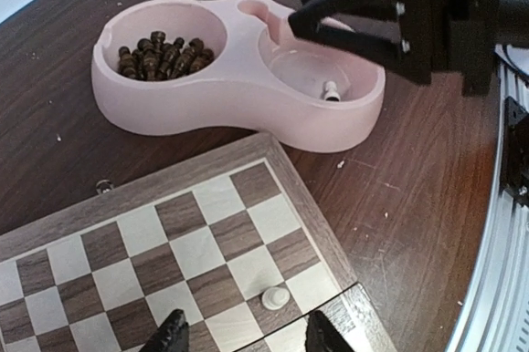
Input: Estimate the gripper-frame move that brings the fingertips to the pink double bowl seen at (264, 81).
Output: I'd say 1.4 cm to the right, 4.8 cm up and 19.4 cm forward.
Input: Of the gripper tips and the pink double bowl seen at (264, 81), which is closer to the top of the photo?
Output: The pink double bowl seen at (264, 81) is nearer the top of the photo than the gripper tips.
